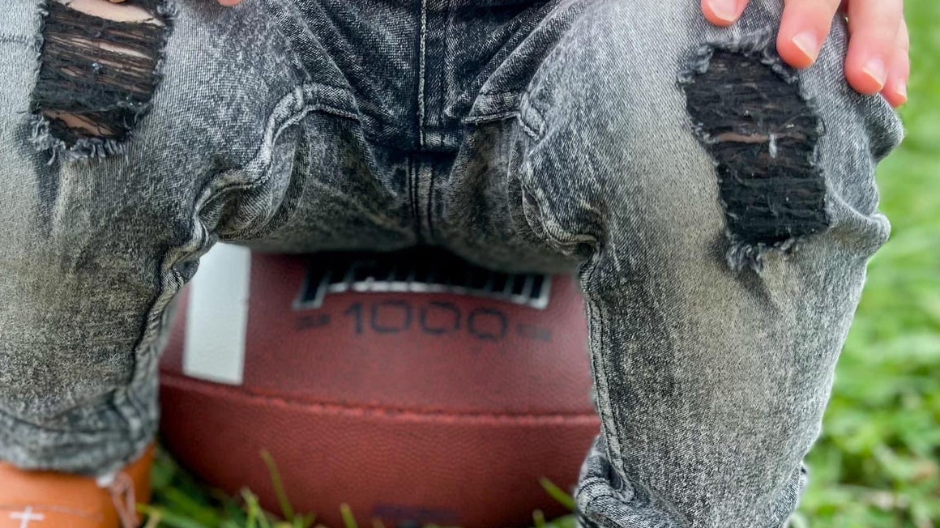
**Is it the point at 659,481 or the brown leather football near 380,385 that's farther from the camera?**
The brown leather football near 380,385.

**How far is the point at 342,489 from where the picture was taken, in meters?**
0.775 m.

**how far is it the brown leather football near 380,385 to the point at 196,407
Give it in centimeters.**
8.0 cm.

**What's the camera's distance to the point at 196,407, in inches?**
31.2 in.

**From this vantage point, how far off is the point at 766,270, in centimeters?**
61.4 cm.

